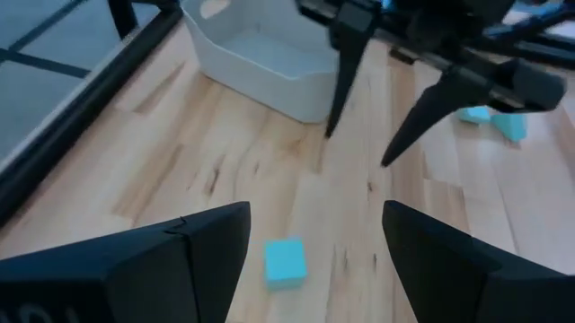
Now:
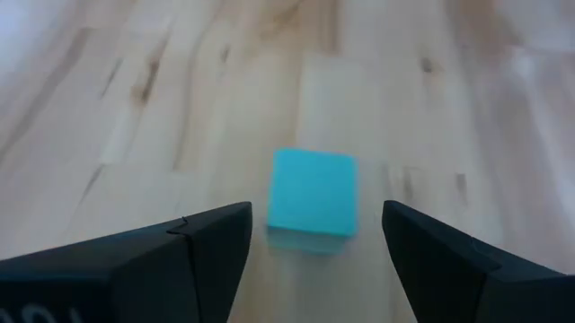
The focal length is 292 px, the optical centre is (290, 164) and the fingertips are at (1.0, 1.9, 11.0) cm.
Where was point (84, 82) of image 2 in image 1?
[179, 178]
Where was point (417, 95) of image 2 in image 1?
[361, 205]
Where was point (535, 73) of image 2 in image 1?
[433, 197]
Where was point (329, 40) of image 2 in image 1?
[316, 165]
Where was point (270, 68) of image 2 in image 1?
[280, 181]
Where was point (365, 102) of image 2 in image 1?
[331, 207]
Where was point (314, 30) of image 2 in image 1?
[309, 157]
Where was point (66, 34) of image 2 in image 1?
[170, 147]
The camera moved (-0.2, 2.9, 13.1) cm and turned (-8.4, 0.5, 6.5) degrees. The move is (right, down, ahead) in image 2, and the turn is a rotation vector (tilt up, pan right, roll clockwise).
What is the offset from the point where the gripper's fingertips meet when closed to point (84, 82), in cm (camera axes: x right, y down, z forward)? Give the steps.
Match in image 1: (179, 178)
Lens distortion: small
Without the rotation = (179, 178) rotated by (8.4, -0.5, -6.5) degrees = (176, 148)
Parallax in x = 176 - 84 = 92 px
Pixels from centre = 176 - 290 = -114 px
Depth = (focal length · move right - pixels from centre · move ahead) / parallax = (292 · (-0.2) - (-114) · 13.1) / 92 = (-58.4 - (-1493.4)) / 92 = 1435 / 92 = 15.6 cm
Right of the camera ≈ -11.2 cm
Down from the camera ≈ -4.5 cm
Offset = (right, down, depth) - fingertips = (-11.2, -4.5, 15.6) - (1.0, 1.9, 11.0) = (-12.2, -6.4, 4.6) cm
Between the fingers? no
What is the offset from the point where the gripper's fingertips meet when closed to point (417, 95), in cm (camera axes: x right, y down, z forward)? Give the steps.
Match in image 1: (361, 205)
Lens distortion: small
Without the rotation = (361, 205) rotated by (8.4, -0.5, -6.5) degrees = (359, 154)
Parallax in y = 154 - 95 = 59 px
Pixels from centre = 154 - 164 = -10 px
Depth = (focal length · move down - pixels from centre · move ahead) / parallax = (292 · 2.9 - (-10) · 13.1) / 59 = (846.8 - (-131)) / 59 = 977.8 / 59 = 16.6 cm
Right of the camera = (x - centre x) · depth / focal length = (417 - 290) · 16.6 / 292 = 7.2 cm
Down from the camera = (y - centre y) · depth / focal length = (95 - 164) · 16.6 / 292 = -3.9 cm
Offset = (right, down, depth) - fingertips = (7.2, -3.9, 16.6) - (1.0, 1.9, 11.0) = (6.2, -5.8, 5.6) cm
Between the fingers? no
